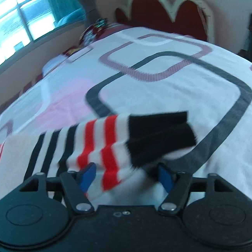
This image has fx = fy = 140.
The distance between the lens and the spot at (223, 38) is seventy-two centimetres.
The estimated distance from the red headboard seen at (159, 21) to the spot at (227, 57) is one hundred eighteen centimetres.
In the real scene, the spot at (14, 117) and the spot at (146, 41) are separated by forty-eight centimetres, point to point.
Between the red headboard seen at (159, 21) and the spot at (138, 217), the one that lies farther from the camera is the red headboard seen at (159, 21).
